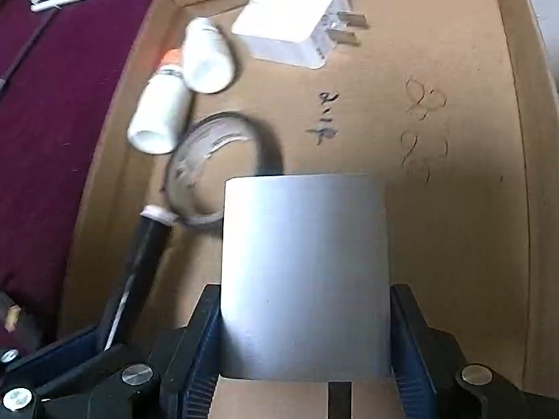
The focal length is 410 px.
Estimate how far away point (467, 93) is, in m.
0.17
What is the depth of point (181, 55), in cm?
22.4
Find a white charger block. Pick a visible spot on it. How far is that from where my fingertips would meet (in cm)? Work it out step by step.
Where the fingertips would meet: at (304, 307), depth ≈ 12.9 cm
White charger block: at (304, 273), depth ≈ 10.3 cm
Forward = object depth - fingertip depth = 10.3 - 12.9 = -2.6 cm
Right of the fingertips ≈ 0.0 cm
Down from the fingertips ≈ -1.6 cm
Straight-line distance = √(forward² + right² + down²) = √((-2.6)² + 0.0² + (-1.6)²) = 3.1 cm
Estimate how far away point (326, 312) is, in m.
0.10
